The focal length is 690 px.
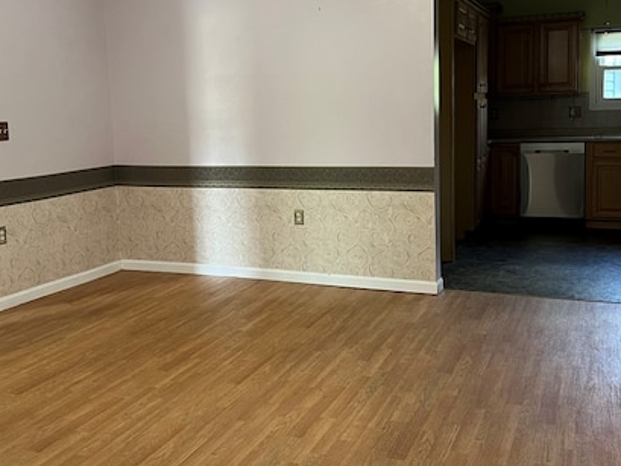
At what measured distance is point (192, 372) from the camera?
10.8ft

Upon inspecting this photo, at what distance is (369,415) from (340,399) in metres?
0.18

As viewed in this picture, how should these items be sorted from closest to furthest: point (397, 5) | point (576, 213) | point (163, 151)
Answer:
1. point (397, 5)
2. point (163, 151)
3. point (576, 213)

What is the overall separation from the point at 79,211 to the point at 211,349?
1914 mm

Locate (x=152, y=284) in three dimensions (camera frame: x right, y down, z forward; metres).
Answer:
(-1.13, 0.37, 4.93)

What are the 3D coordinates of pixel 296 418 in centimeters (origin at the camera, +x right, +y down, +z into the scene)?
(-6, 73, 282)

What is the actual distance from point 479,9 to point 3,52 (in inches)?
158

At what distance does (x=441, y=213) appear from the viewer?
5.17 metres

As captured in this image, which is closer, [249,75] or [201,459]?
[201,459]

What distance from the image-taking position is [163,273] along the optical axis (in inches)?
206

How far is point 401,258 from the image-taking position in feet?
15.1

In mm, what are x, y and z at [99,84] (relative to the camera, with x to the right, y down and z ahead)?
(-1587, -1117, 5077)

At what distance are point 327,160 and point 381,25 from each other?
0.95 meters

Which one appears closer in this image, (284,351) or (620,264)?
(284,351)

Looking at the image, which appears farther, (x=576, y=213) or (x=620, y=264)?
(x=576, y=213)

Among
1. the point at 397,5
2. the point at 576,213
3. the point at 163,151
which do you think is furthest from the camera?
the point at 576,213

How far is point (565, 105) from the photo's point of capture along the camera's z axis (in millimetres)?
7215

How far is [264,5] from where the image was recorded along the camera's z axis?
15.2 ft

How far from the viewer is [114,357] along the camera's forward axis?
350cm

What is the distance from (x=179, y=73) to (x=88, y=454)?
10.3 ft

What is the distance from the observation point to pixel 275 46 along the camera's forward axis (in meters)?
4.67

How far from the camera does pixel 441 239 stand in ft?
16.8

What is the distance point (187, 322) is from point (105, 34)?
8.00 ft
